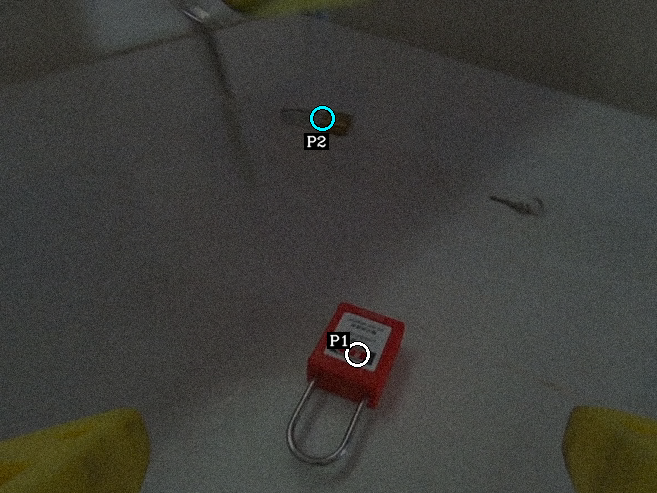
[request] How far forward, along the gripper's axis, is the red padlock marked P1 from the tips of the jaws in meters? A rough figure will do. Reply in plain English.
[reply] The red padlock marked P1: 0.11 m.
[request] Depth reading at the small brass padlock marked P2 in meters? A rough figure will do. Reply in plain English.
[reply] It's roughly 0.43 m from the lens.
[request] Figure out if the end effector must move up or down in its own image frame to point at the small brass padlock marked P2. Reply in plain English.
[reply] Go up to aim at the small brass padlock marked P2.
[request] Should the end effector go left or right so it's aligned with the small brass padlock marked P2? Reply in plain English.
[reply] My answer: left.
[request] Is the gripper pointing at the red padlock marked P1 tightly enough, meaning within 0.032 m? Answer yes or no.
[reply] No
